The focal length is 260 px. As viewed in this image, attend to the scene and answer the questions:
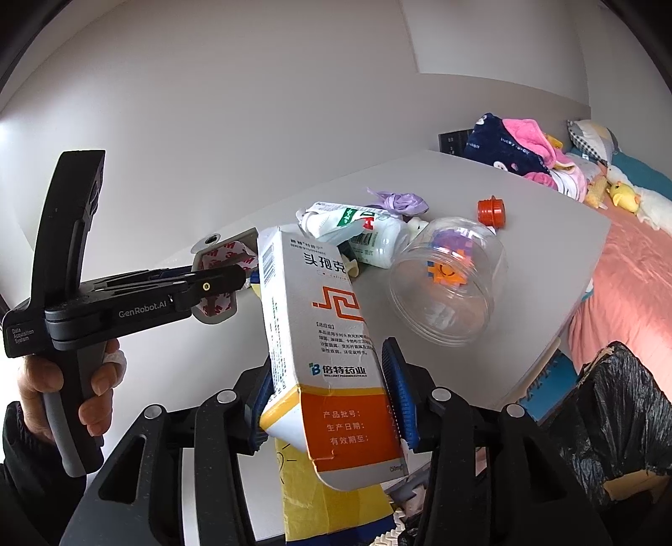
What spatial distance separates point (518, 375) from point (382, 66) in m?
0.619

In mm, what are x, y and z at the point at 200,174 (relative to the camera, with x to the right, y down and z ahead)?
(-251, -200, 400)

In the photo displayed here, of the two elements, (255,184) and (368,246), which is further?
(255,184)

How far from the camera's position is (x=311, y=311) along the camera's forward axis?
99mm

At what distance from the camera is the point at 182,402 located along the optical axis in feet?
0.637

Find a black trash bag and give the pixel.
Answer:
(618,424)

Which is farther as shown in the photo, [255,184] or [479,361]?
[255,184]

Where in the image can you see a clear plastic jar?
(450, 282)

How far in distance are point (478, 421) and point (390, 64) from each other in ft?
2.155

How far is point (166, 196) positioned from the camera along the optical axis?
386 millimetres

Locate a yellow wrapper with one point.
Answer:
[319, 504]

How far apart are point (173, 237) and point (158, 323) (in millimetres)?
418

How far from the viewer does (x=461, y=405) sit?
69mm

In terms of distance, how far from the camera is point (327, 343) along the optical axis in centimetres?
9.2

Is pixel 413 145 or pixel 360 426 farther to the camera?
pixel 413 145

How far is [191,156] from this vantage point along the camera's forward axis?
0.373 metres

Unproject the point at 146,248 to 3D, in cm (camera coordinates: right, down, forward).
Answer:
(-38.0, -6.9, 41.0)

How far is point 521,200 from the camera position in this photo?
321mm

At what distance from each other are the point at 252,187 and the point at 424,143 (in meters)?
0.452

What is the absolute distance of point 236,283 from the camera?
17.6 centimetres
